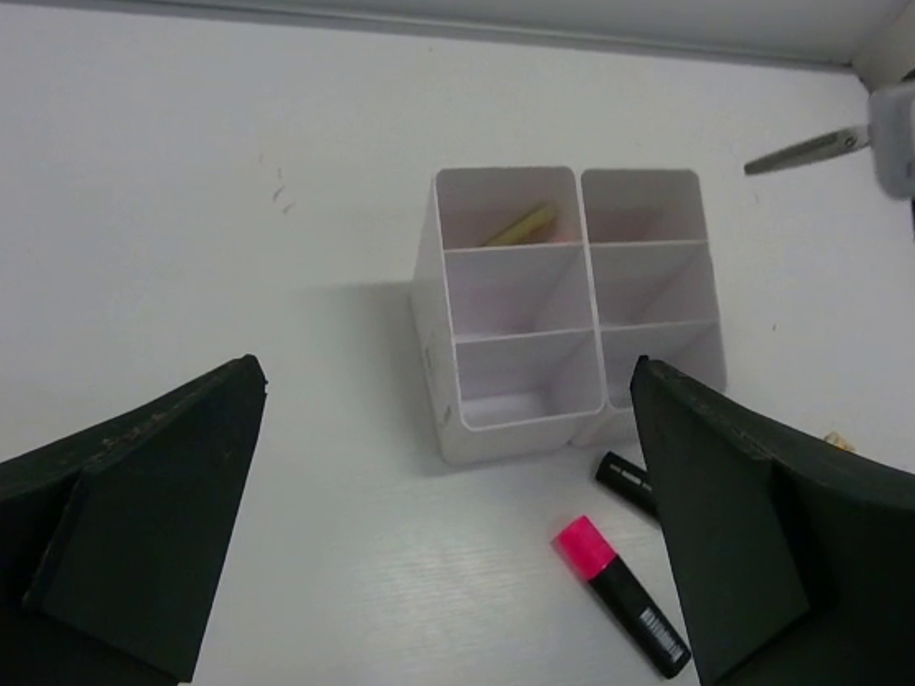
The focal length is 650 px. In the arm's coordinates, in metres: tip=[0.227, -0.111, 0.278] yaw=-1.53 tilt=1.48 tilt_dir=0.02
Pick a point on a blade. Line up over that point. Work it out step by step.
Blade: at (828, 145)
Spot straight below the gripper: (344, 594)
Offset right in the image ≈ 0.215 m
Offset up in the image ≈ 0.189 m
Image right, in the arm's axes = (cos(yaw), sin(yaw)) = (cos(-1.53), sin(-1.53)) = (0.041, -0.999)
Image up, in the arm's axes = (-sin(yaw), cos(yaw)) = (0.999, 0.041)
Move = offset right × image right + offset up × image up = 0.215 × (0.041, -0.999) + 0.189 × (0.999, 0.041) = (0.198, -0.207) m
Target = tip + move = (0.227, -0.111) + (0.198, -0.207) = (0.425, -0.318) m
Distance to move = √(0.198² + (-0.207)²) = 0.286 m
Lined up already (within 0.02 m)? 0.286 ≥ 0.02, so no
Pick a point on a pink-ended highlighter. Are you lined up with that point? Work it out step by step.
Pink-ended highlighter: at (594, 560)
Spot straight below the gripper: (344, 594)
Offset right in the image ≈ 0.151 m
Offset up in the image ≈ 0.023 m
Image right, in the arm's axes = (cos(yaw), sin(yaw)) = (cos(-1.53), sin(-1.53)) = (0.041, -0.999)
Image up, in the arm's axes = (-sin(yaw), cos(yaw)) = (0.999, 0.041)
Move = offset right × image right + offset up × image up = 0.151 × (0.041, -0.999) + 0.023 × (0.999, 0.041) = (0.029, -0.150) m
Target = tip + move = (0.227, -0.111) + (0.029, -0.150) = (0.256, -0.261) m
Distance to move = √(0.029² + (-0.150)²) = 0.153 m
Lined up (within 0.02 m)? 0.153 ≥ 0.02, so no
